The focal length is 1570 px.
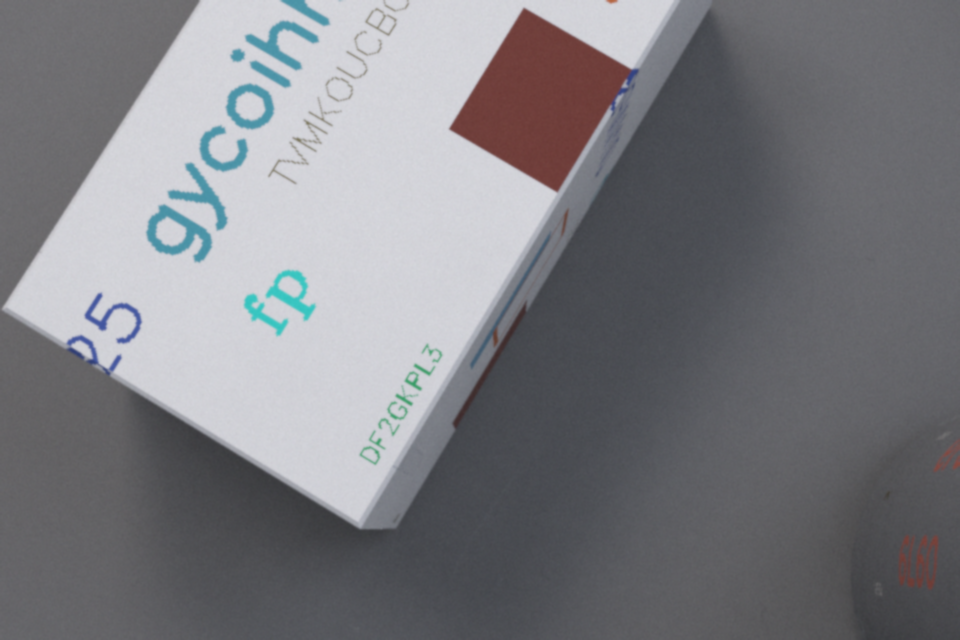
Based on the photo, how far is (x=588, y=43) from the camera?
0.845 ft

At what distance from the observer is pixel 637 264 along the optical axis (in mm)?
335

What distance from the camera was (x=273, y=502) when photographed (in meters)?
0.330

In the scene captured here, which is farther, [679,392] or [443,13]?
[679,392]

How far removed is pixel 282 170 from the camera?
0.839 ft

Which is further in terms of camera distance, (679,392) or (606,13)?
(679,392)

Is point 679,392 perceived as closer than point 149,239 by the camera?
No

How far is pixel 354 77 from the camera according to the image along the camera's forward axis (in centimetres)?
25.8

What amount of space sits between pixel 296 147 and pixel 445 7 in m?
0.034

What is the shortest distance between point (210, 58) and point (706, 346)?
5.04 inches

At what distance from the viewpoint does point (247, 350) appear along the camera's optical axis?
252 mm

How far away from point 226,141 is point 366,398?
0.048 meters

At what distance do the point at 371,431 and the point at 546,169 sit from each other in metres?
0.051

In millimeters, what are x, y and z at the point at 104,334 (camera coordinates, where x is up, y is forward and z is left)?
(-2, 253, 60)

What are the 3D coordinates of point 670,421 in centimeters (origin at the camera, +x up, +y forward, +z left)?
(-2.1, 33.1, -4.0)

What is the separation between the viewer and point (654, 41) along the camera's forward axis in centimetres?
25.8

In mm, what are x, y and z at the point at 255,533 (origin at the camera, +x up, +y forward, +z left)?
(-45, 329, 47)

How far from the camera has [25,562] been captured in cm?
32.9

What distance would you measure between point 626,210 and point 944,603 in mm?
118

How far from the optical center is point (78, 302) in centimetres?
25.3
